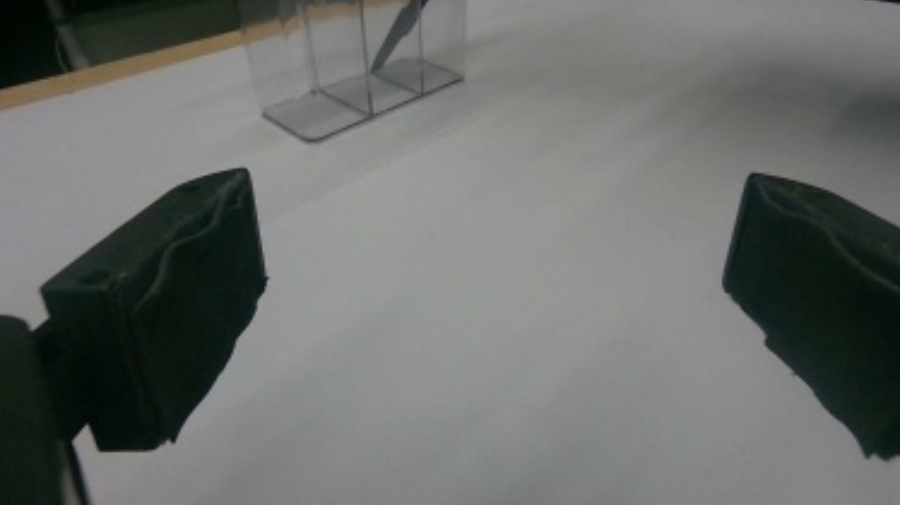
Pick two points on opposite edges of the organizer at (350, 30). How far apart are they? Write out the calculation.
Real size ≈ 13.4 cm
Edges: (244, 34), (465, 34)
Size in the image = 465 - 244 = 221 px
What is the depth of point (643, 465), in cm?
14.7
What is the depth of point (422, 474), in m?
0.145
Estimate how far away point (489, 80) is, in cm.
36.6
